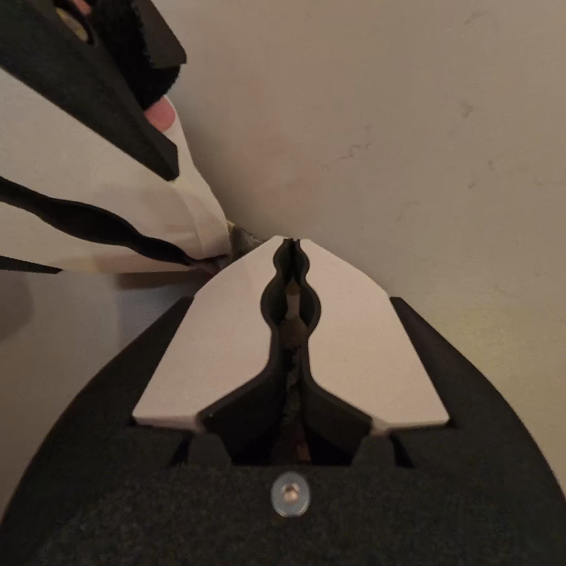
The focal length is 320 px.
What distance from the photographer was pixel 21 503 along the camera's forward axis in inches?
2.13

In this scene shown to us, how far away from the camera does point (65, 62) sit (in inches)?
2.36

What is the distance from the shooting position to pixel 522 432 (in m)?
0.062

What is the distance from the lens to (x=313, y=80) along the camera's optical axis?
0.150m

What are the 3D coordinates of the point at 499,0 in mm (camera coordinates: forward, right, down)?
(141, 101, -132)

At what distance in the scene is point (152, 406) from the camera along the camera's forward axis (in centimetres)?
6.7

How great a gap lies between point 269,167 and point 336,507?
134mm

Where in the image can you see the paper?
[293,364]

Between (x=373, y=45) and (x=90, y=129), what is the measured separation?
0.454 ft

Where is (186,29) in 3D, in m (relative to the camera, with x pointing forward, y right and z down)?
(0.159, -0.048, -0.128)

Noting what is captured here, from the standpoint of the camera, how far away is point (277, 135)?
15.0 cm

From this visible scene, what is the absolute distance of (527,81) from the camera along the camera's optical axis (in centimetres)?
13.8

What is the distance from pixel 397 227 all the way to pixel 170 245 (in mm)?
95

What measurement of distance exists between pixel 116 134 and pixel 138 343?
0.161 ft

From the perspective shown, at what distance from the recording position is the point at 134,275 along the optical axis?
0.503 ft
